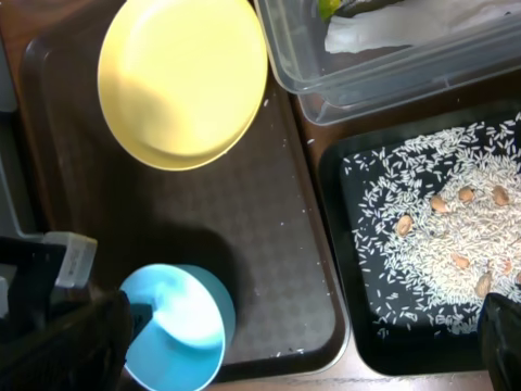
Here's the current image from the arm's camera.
Measure the sideways offset of the dark brown tray near (225, 216) from the jaws. Use millimeters. Reply in plain English.
Maybe 75mm to the left.
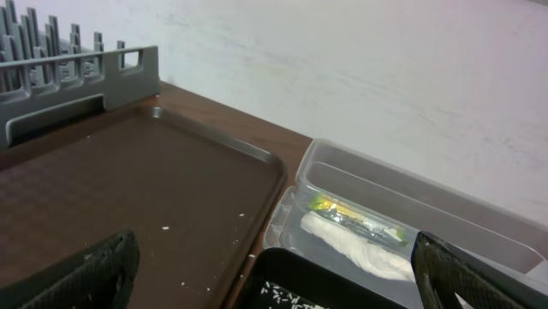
Measure the sideways offset of the dark brown tray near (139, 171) from the jaws. Use millimeters. Reply in plain English.
Maybe 177mm to the left.
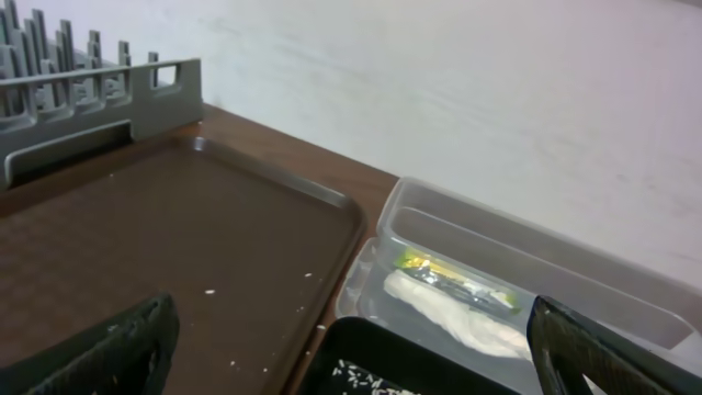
Measure the sideways offset of the dark brown tray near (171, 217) from the jaws. Use millimeters. Reply in plain English.
Maybe 184mm to the left.
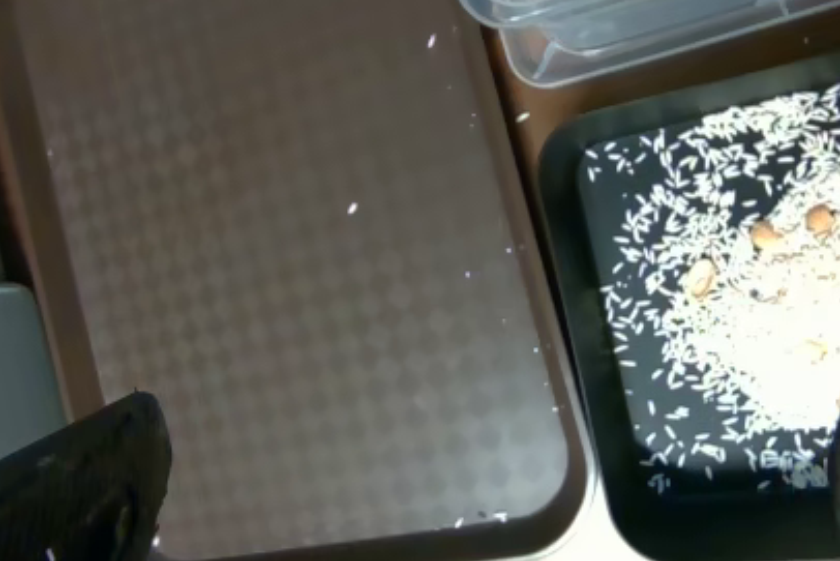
Measure the sideways offset of the dark brown serving tray near (292, 282) from the jaws. Use millimeters. Reply in plain English.
Maybe 107mm to the left.
